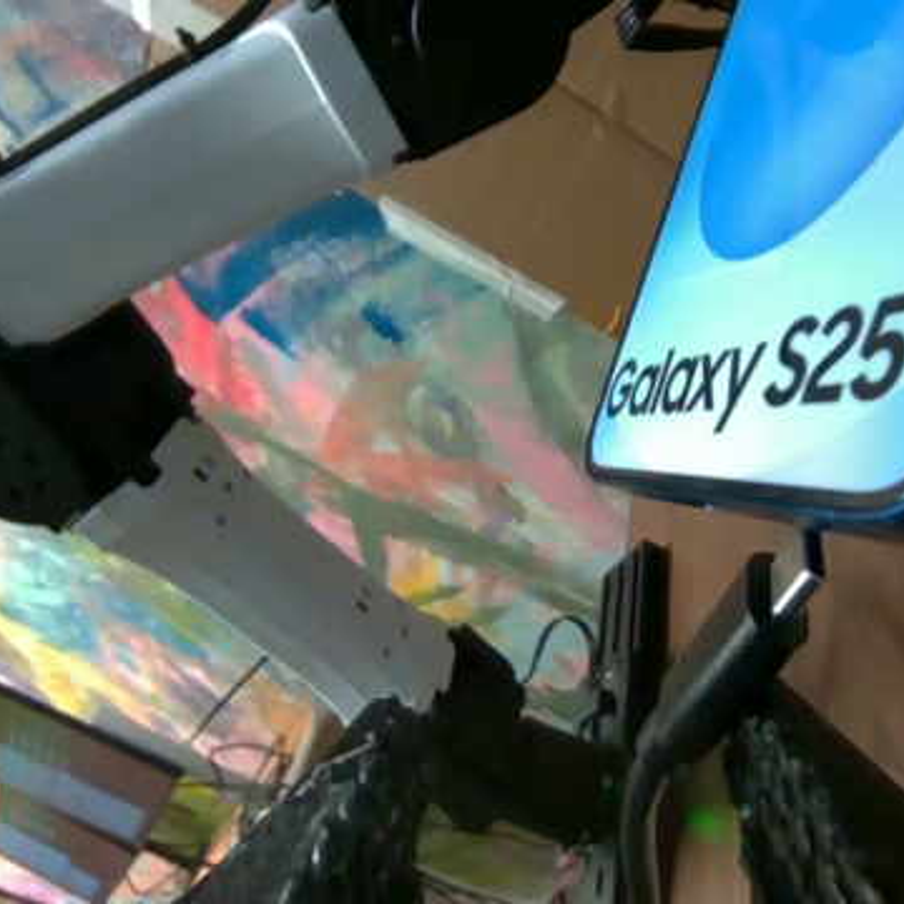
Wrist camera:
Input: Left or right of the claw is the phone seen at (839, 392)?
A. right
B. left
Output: A
